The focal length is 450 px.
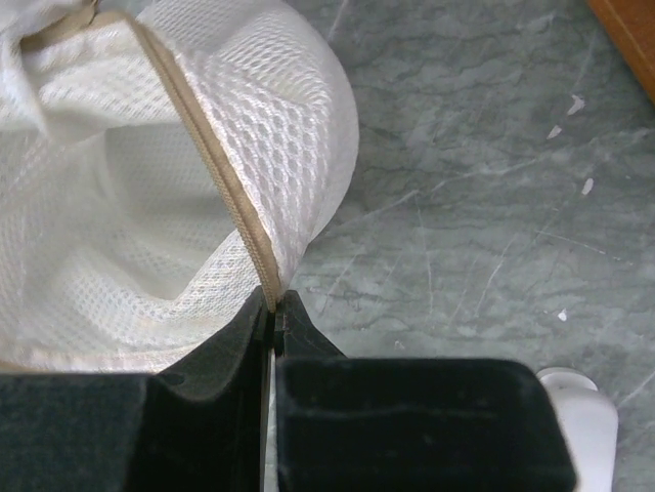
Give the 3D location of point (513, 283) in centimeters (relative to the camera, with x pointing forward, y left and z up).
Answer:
(24.2, -9.8, -2.0)

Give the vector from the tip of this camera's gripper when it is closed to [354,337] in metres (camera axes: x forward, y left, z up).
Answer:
(0.112, -0.032, -0.035)

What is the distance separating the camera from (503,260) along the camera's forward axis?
242mm

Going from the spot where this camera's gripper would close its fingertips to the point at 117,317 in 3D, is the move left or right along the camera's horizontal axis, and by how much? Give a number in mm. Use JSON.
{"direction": "left", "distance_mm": 70}

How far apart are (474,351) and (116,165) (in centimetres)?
20.7

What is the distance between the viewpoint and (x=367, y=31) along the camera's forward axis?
23.7 cm

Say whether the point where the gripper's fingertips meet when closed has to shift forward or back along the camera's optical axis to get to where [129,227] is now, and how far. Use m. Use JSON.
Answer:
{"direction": "forward", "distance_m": 0.054}

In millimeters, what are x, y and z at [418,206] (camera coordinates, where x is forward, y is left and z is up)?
(245, -48, 21)

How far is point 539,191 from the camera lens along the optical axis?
0.769ft

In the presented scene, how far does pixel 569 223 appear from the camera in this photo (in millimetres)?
234

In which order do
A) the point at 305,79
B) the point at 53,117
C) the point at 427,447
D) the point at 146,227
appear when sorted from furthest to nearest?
the point at 146,227 > the point at 53,117 > the point at 305,79 > the point at 427,447

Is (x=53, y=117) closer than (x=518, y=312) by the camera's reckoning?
Yes

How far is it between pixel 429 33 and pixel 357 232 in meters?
0.110

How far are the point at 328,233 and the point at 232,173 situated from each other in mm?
146

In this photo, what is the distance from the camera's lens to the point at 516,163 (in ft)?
0.769

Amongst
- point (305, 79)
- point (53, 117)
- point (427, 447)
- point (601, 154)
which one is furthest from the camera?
point (601, 154)

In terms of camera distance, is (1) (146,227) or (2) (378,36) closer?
(1) (146,227)

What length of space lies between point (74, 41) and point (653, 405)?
12.16 inches

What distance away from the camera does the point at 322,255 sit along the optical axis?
257mm

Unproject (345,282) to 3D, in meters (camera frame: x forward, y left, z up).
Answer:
(0.257, -0.010, -0.021)

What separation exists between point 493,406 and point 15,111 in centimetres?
17.8

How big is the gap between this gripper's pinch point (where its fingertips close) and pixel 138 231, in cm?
9.5

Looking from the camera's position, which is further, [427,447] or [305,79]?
[305,79]

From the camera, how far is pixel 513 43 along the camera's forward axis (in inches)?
8.94

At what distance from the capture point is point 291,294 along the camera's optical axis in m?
0.139

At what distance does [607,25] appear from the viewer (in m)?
0.202

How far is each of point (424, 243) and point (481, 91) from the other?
0.083 m
